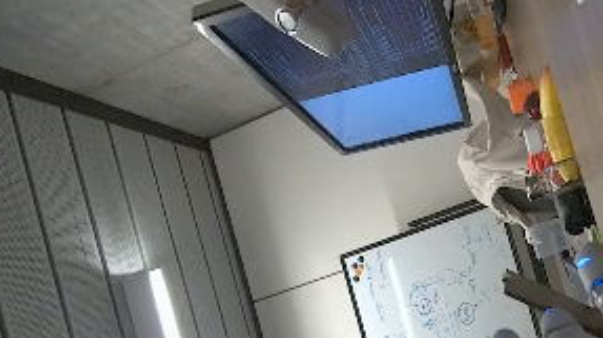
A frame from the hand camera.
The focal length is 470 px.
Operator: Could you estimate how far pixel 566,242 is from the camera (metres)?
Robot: Roughly 0.896 metres.
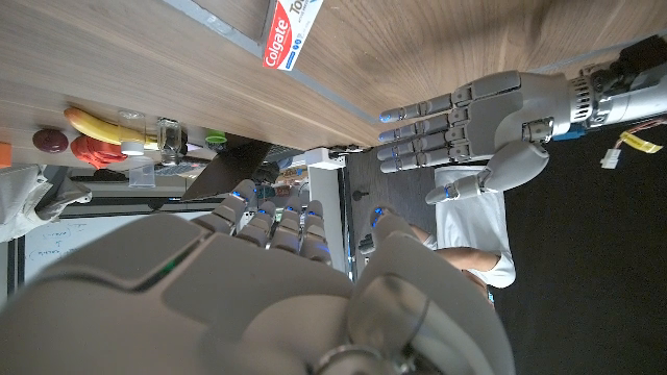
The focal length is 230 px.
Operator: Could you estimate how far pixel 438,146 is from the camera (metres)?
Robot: Roughly 0.299 metres.
